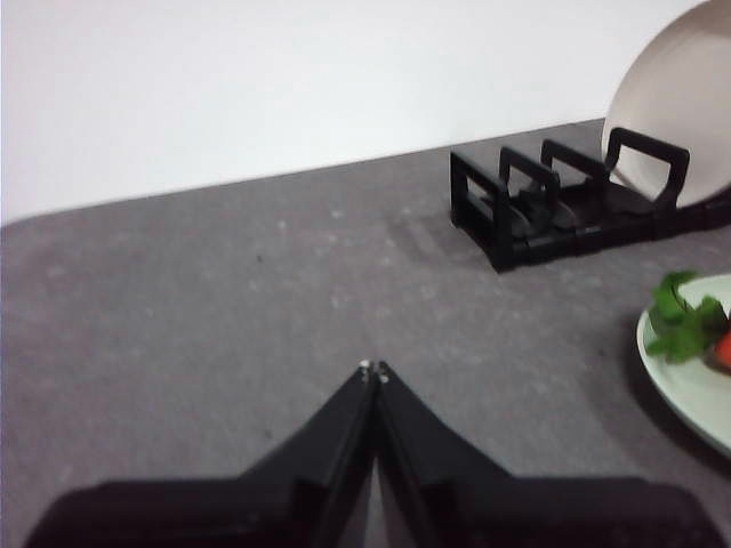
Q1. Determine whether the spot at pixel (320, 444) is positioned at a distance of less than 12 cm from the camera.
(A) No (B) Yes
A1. (B) Yes

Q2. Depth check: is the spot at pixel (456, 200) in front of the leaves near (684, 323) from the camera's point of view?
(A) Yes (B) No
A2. (B) No

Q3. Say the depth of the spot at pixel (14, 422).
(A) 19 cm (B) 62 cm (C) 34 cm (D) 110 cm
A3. (C) 34 cm

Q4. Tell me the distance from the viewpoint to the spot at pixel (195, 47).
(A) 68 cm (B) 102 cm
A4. (A) 68 cm

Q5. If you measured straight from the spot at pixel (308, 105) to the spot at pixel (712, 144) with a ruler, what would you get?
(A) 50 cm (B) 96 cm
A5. (A) 50 cm

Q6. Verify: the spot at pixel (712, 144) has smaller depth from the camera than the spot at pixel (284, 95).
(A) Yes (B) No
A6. (A) Yes

